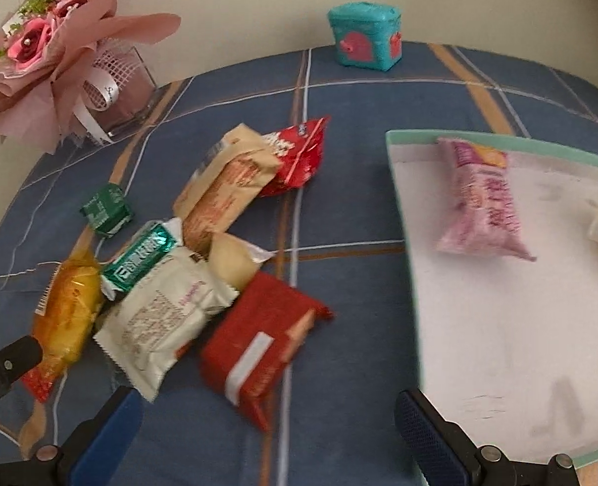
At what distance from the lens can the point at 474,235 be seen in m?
0.155

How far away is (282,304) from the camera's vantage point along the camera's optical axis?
0.522 ft

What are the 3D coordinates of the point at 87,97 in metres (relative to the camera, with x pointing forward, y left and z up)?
(0.279, 0.248, 0.197)

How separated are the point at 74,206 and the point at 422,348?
407 mm

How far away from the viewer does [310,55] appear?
0.399m

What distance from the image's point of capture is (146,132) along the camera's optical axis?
36.4 centimetres

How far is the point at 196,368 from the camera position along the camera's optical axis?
6.68 inches

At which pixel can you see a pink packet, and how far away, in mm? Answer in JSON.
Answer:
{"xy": [483, 202], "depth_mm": 156}

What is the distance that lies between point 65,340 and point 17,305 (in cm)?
18.8

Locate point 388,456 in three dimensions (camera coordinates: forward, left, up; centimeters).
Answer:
(12.3, -5.0, -10.5)

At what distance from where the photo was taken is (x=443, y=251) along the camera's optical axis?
0.595 ft

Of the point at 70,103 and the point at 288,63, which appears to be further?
the point at 288,63

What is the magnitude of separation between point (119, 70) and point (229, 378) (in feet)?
1.232

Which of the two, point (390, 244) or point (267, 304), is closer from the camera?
point (267, 304)

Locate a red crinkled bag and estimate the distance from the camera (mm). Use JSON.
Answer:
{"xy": [295, 153], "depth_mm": 206}

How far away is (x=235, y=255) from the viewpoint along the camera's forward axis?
0.580 ft

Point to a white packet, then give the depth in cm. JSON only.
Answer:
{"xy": [162, 321], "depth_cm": 15.5}

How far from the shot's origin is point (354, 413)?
140 mm

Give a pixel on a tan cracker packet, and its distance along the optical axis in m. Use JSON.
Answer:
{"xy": [228, 183], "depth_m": 0.192}

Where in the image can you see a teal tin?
[365, 39]

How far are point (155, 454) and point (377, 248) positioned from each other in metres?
0.195

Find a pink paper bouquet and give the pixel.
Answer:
[63,54]

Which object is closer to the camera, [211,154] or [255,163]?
[255,163]
